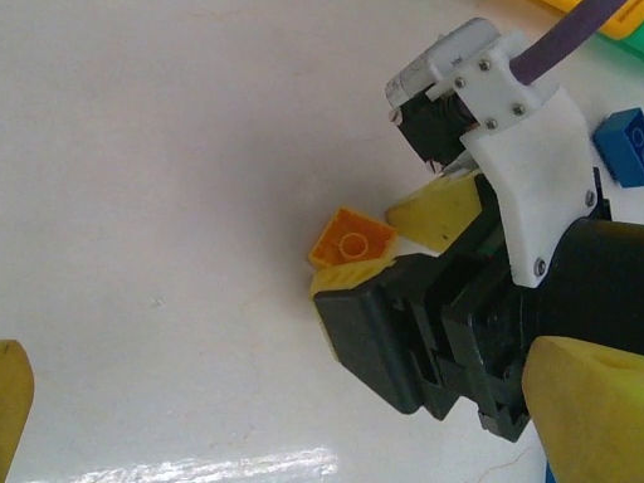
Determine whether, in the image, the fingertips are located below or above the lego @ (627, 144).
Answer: below
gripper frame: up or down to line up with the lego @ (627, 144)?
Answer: down
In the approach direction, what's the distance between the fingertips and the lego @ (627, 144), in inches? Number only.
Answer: 9.8
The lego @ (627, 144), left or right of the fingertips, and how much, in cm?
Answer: right by 24.4
